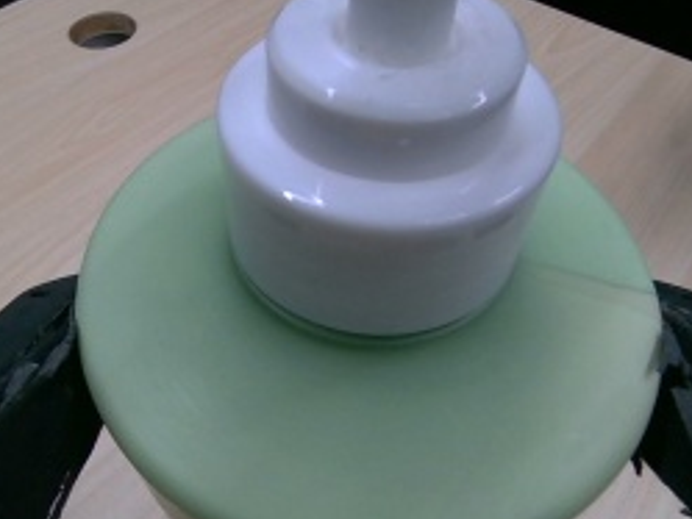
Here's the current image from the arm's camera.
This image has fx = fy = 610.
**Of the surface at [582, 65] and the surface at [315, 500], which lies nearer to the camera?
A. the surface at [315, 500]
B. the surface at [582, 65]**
A

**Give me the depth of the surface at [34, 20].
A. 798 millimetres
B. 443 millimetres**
B

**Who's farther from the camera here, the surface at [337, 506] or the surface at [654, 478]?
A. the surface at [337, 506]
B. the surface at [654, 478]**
B

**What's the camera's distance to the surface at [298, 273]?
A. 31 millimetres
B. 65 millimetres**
B

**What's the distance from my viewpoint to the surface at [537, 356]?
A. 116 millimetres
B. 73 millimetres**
B

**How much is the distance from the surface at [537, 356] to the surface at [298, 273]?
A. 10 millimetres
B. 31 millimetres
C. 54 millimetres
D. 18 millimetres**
B

